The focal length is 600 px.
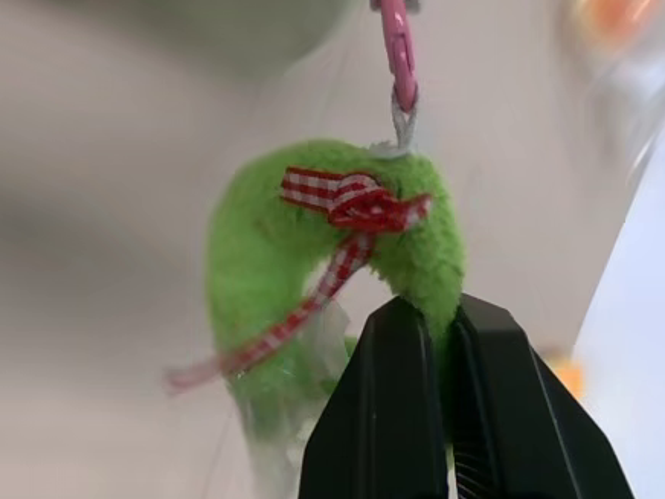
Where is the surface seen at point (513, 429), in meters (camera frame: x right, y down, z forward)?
(0.020, 0.019, 0.064)

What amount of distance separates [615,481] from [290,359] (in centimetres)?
6.2

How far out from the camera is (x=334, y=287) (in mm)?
101

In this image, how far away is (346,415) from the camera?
0.069 meters

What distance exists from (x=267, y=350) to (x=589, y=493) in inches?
2.48

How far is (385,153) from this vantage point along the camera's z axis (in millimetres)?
88

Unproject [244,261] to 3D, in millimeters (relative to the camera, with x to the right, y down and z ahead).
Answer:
(-16, 2, 112)

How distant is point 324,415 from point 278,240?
4.6 cm

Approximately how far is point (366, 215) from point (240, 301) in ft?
0.125

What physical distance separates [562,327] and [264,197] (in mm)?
495

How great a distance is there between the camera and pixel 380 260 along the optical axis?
0.279ft

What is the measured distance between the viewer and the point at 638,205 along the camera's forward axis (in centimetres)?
49.4

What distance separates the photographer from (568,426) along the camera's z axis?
0.065 meters

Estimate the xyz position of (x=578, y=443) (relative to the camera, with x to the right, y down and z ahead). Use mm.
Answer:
(27, 21, 64)

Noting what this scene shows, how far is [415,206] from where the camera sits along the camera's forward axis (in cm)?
7.8

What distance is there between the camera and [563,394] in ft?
0.227

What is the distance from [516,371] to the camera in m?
0.070
